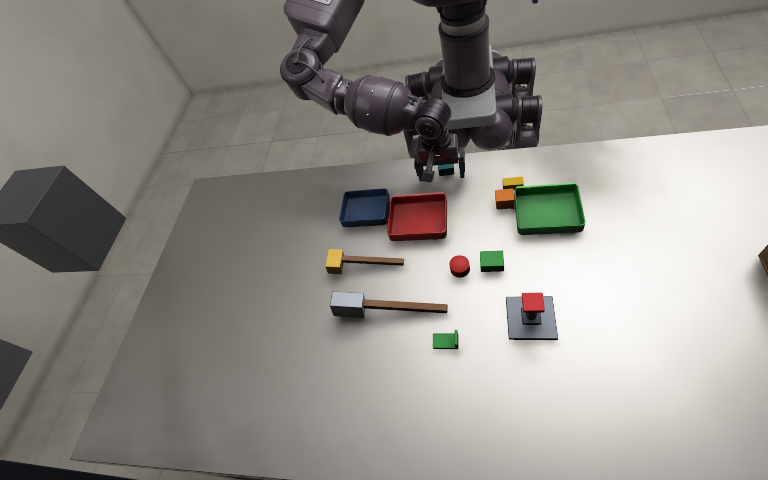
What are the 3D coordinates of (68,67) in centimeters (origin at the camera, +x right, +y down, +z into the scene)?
(-161.7, -88.4, 218.2)

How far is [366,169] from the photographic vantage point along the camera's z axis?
1200mm

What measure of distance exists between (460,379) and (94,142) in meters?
2.406

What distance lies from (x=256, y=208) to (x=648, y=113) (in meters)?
1.911

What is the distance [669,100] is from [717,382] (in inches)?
71.61

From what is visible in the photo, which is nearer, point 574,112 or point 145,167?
point 574,112

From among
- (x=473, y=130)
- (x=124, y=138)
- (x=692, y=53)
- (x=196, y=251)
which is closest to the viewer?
(x=196, y=251)

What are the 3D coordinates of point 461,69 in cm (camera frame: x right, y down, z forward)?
(26.1, -57.5, 143.4)

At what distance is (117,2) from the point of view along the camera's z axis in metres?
2.499

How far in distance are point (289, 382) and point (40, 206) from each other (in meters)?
0.840

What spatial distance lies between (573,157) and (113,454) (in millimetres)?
1243

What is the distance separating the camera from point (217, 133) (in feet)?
9.037

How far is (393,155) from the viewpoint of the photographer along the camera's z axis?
89.77 inches

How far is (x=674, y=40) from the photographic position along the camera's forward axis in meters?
2.288

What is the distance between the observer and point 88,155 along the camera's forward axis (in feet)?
7.443

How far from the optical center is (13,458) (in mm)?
1783

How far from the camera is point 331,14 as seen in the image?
1013 millimetres

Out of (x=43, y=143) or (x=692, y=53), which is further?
(x=692, y=53)

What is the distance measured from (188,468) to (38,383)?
1.659 m

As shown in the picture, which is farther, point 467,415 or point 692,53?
point 692,53

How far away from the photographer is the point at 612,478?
2.246 ft

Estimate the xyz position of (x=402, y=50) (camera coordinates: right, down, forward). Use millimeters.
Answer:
(115, -1182, 2654)

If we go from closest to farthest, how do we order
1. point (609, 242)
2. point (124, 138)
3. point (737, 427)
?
point (737, 427) < point (609, 242) < point (124, 138)
